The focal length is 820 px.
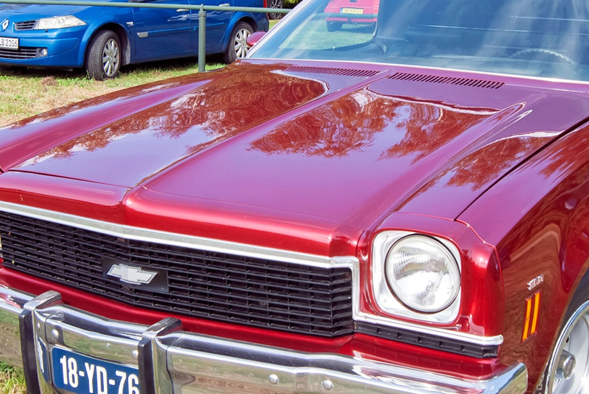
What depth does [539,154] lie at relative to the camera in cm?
239

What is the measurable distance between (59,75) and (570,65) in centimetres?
830

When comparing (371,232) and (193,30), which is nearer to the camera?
(371,232)

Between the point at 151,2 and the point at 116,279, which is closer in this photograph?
the point at 116,279

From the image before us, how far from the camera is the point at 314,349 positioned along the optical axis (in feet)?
7.09

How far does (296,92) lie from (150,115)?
0.56 metres

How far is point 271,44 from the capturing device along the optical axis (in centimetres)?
397

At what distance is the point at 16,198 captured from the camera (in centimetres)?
256

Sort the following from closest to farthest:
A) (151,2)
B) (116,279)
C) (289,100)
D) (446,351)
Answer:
(446,351) → (116,279) → (289,100) → (151,2)

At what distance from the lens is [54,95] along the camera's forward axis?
29.5 feet

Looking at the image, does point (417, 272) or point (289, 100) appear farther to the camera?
point (289, 100)

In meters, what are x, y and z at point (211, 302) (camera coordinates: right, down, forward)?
(-0.23, 0.30, 2.28)

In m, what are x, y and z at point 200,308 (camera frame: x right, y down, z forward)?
(-0.26, 0.31, 2.31)

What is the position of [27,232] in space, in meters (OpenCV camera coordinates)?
(-0.84, 0.11, 2.61)

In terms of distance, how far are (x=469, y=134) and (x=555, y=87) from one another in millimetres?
731

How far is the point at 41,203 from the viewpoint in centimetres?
250

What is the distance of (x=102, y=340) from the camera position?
7.46 feet

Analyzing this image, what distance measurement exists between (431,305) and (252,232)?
50 centimetres

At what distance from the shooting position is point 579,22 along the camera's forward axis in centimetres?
332

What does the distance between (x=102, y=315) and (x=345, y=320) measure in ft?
2.56

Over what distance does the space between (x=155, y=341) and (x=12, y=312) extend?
0.54m

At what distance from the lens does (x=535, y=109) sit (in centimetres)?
282

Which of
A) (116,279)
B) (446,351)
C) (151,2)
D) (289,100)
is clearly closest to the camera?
(446,351)
